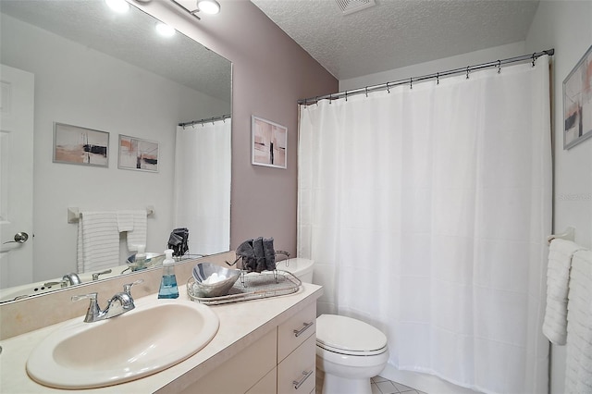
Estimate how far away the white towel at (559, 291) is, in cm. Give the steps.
Opposite edges: (567, 239), (550, 342)
Real size: about 37.3 cm
Size in pixels = sqrt((567 - 550)^2 + (342 - 239)^2) = 104 px
Focal length: about 270 px
Distance = focal length * real size / size in pixels = 270 * 37.3 / 104 = 96.8 cm
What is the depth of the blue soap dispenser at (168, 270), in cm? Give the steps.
Opposite edges: (168, 249), (168, 299)
Real size: about 20.8 cm
Size in pixels = 299 - 249 = 50 px
Distance = focal length * real size / size in pixels = 270 * 20.8 / 50 = 112.3 cm
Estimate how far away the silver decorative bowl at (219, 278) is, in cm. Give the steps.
Opposite edges: (192, 275), (239, 275)
Real size: about 20.3 cm
Size in pixels = 239 - 192 = 47 px
Distance = focal length * real size / size in pixels = 270 * 20.3 / 47 = 116.6 cm
